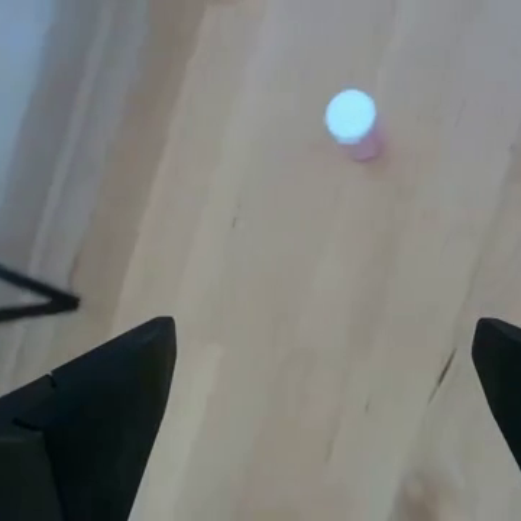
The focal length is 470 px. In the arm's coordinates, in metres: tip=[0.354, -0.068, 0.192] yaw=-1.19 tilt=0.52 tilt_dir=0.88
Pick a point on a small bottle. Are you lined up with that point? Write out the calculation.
Small bottle: at (352, 107)
Going straight down, the gripper lands at: (381, 325)
Gap right in the picture ≈ -0.007 m
Gap up in the picture ≈ 0.116 m
Picture right, in the arm's axes = (cos(yaw), sin(yaw)) = (cos(-1.19), sin(-1.19)) = (0.372, -0.928)
Picture up, in the arm's axes = (-sin(yaw), cos(yaw)) = (0.928, 0.372)
Move = gap right × picture right + gap up × picture up = -0.007 × (0.372, -0.928) + 0.116 × (0.928, 0.372) = (0.105, 0.050) m
Goal = tip + move = (0.354, -0.068) + (0.105, 0.050) = (0.459, -0.018) m
Distance to move = √(0.105² + 0.050²) = 0.116 m
Lined up (within 0.02 m)? 0.116 ≥ 0.02, so no
